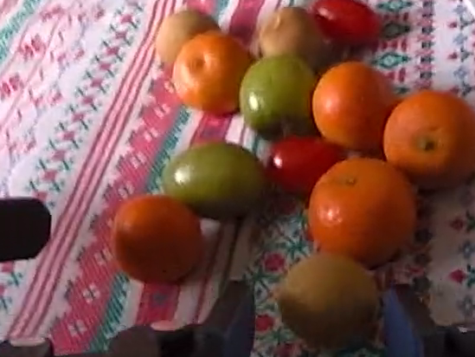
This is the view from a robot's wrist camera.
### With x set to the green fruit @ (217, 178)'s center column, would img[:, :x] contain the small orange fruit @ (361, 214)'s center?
no

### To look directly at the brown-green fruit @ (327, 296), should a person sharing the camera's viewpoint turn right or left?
right

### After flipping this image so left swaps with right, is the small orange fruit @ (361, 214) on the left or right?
left

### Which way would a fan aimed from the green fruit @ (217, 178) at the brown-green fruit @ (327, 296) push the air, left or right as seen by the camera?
right

